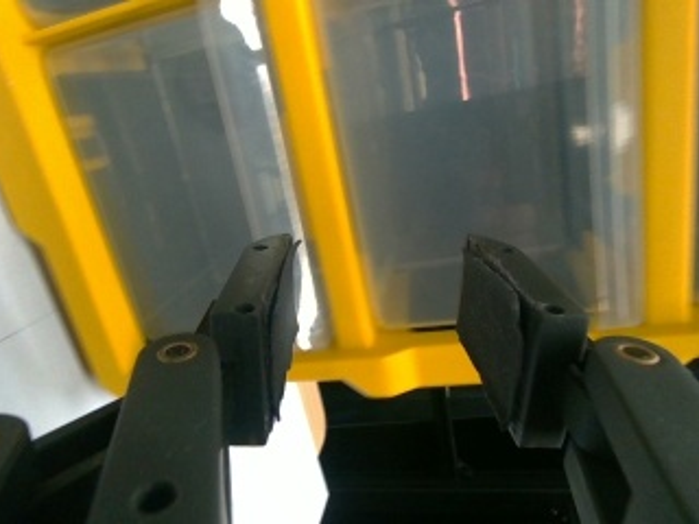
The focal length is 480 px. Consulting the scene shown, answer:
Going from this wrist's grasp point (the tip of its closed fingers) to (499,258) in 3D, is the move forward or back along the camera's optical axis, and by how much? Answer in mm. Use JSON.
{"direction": "back", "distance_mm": 18}

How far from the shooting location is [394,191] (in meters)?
0.146

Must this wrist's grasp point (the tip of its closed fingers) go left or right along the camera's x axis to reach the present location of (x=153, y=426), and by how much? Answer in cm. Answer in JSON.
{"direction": "left", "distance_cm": 2.9}

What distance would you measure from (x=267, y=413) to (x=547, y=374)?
1.83 inches

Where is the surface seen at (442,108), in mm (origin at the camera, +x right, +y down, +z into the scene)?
(26, -44, 135)

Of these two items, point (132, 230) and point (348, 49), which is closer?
point (348, 49)

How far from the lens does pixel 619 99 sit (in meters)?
0.124

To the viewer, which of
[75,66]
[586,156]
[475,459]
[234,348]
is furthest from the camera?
[475,459]

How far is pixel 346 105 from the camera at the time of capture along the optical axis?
14.0cm

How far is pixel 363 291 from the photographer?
0.158m

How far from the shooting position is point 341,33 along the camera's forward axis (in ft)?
0.439

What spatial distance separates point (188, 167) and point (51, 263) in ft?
0.206

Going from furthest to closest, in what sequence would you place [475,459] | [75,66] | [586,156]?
[475,459]
[75,66]
[586,156]

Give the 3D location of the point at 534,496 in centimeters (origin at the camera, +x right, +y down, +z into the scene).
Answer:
(43.7, 55.7, 112.8)

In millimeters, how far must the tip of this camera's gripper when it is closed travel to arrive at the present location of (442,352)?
53

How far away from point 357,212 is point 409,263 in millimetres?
23

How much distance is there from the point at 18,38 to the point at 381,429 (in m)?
1.215

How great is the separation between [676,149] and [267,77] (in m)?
0.113

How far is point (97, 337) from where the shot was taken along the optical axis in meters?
0.175

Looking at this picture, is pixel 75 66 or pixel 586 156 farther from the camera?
pixel 75 66

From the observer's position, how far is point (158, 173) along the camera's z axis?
162 mm

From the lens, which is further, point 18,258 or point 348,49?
point 18,258

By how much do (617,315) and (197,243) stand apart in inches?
5.44

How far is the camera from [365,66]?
13.5cm

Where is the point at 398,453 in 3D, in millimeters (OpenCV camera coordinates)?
(124, 487, 1209)

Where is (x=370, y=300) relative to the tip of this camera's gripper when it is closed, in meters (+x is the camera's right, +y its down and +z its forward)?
(0.000, 0.006, 0.048)

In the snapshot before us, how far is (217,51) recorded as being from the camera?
0.457ft
